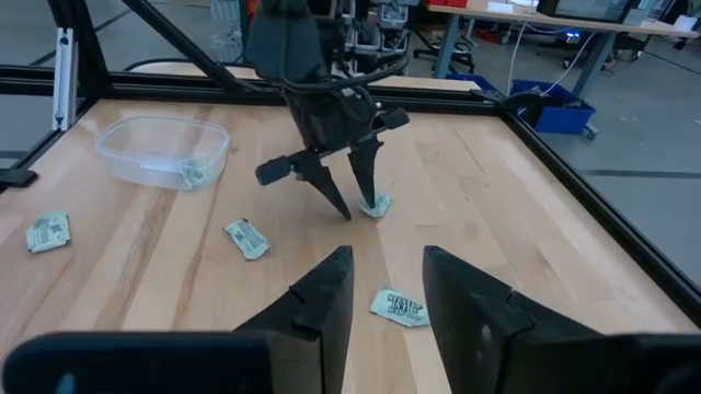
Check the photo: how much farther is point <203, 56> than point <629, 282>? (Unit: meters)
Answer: approx. 0.19 metres
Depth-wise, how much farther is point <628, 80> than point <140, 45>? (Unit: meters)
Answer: approx. 1.15 metres
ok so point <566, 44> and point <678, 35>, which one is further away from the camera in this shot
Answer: point <566, 44>
